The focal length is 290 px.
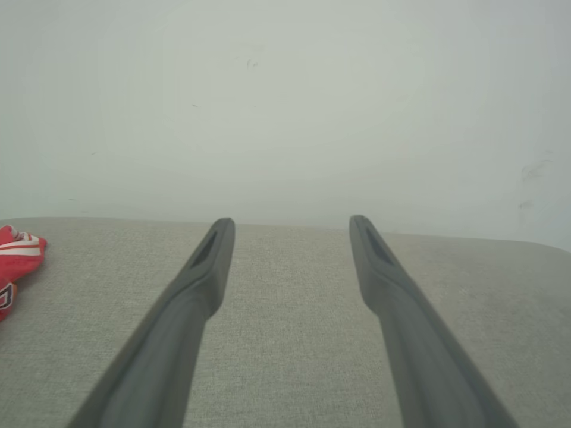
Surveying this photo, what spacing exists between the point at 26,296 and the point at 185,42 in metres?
0.475

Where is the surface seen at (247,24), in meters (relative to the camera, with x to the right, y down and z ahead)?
(-0.070, -0.353, 0.532)

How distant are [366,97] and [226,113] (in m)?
0.292

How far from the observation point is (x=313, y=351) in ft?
0.893

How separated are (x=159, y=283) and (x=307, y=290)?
16.7 centimetres

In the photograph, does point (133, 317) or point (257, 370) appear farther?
point (133, 317)

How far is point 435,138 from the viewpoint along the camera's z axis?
0.646 m

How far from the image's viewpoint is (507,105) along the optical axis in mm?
622

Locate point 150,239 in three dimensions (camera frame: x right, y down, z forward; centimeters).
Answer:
(-19.1, 3.6, 42.9)

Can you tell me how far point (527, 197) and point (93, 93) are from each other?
1.052 metres

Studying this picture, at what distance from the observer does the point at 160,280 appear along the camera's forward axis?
340 mm

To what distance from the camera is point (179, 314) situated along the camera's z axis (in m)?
0.073

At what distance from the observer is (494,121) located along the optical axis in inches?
25.04

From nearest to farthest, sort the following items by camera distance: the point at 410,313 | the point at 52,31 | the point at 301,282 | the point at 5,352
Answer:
1. the point at 410,313
2. the point at 5,352
3. the point at 301,282
4. the point at 52,31

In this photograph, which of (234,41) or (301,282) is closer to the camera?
(301,282)

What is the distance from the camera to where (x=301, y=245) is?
1.464ft

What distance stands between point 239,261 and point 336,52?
44.7 centimetres

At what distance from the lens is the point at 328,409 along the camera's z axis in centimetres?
22.8

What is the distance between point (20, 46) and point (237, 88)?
398 mm

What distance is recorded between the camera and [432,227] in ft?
2.463

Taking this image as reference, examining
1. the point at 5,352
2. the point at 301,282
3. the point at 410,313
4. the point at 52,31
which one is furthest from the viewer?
the point at 52,31

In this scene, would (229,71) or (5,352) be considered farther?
(229,71)

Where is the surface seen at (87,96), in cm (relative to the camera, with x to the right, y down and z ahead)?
(-38.3, -22.8, 57.3)
